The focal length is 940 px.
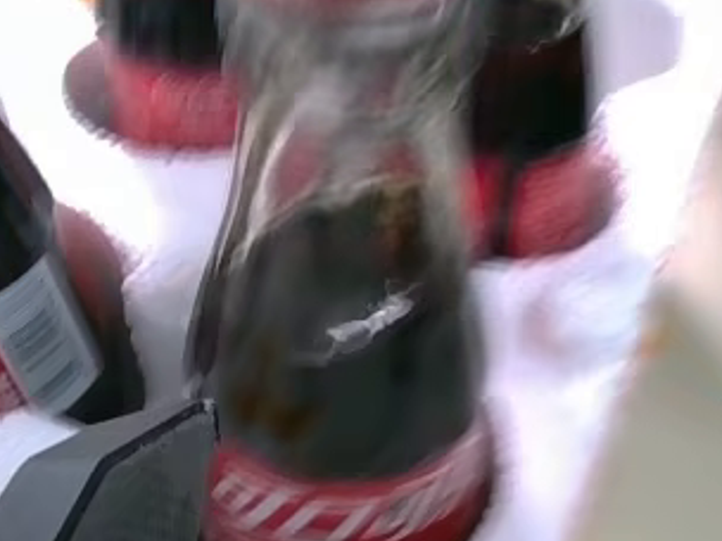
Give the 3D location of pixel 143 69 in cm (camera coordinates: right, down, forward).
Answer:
(-5.0, -4.6, 22.7)

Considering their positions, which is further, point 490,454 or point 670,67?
point 670,67

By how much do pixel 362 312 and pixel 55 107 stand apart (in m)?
0.139

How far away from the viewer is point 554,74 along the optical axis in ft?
0.659

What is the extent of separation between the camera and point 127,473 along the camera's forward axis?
80 mm

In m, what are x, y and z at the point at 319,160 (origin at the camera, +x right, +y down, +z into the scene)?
(-0.005, -0.014, 0.124)

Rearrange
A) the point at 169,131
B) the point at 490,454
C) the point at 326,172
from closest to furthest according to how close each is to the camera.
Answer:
the point at 326,172
the point at 490,454
the point at 169,131

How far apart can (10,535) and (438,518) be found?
0.088m

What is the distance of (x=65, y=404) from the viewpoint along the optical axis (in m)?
0.188

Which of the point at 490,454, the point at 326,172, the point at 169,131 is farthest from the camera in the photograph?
the point at 169,131

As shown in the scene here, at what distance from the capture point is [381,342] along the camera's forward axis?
13.4 cm

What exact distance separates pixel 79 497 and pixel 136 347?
0.132 metres

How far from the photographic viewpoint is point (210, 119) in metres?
0.234

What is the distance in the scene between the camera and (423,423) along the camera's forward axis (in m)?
0.141

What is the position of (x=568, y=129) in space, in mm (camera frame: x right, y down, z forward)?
(46, -31, 208)

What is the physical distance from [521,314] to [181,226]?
79 mm

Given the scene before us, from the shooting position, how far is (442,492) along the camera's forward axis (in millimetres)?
145

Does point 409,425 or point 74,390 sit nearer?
point 409,425

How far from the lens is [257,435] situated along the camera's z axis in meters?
0.139

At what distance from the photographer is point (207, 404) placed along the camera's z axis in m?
0.105

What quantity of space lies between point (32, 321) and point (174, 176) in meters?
0.061

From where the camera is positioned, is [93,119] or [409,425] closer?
[409,425]

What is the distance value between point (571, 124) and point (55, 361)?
0.119 metres
